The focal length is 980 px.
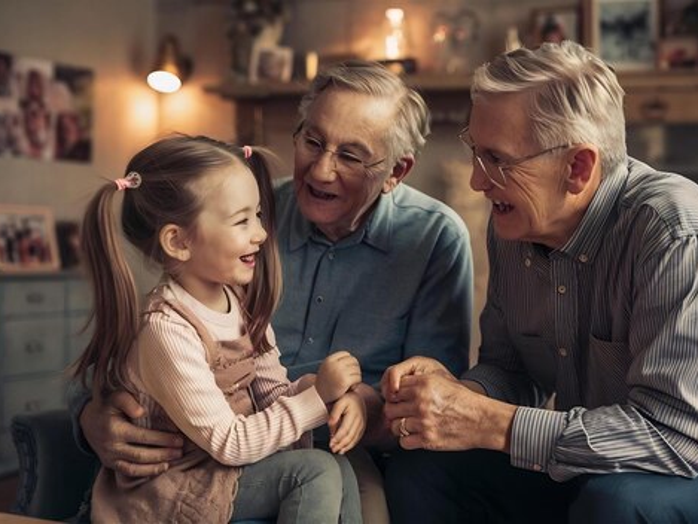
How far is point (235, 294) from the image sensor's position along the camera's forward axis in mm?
1702

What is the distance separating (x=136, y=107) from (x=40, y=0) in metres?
0.90

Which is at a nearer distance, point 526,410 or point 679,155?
point 526,410

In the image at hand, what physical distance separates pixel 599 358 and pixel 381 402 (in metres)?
0.39

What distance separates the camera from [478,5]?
515cm

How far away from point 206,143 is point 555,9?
145 inches

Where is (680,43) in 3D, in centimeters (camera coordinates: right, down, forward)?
(159, -105, 466)

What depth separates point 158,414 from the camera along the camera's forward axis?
5.19 feet

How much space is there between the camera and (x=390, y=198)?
6.78 feet

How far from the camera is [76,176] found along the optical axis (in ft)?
16.7

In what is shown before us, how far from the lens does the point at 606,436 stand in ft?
4.64

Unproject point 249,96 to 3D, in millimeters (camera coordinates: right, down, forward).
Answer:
(-540, -899, 5305)

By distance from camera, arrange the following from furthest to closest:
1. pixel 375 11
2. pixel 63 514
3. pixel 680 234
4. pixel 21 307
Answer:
pixel 375 11 → pixel 21 307 → pixel 63 514 → pixel 680 234

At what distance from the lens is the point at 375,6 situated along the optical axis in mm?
5381

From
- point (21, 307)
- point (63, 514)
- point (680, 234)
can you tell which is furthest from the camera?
point (21, 307)

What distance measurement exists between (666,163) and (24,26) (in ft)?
10.3

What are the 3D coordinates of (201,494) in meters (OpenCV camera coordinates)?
(-0.23, 0.36, 1.52)

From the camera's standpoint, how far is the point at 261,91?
206 inches

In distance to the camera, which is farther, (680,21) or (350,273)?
(680,21)

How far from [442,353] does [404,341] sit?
0.09 meters

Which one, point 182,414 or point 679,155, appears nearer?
point 182,414

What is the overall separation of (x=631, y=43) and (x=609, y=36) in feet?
0.37

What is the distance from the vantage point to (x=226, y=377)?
159 cm
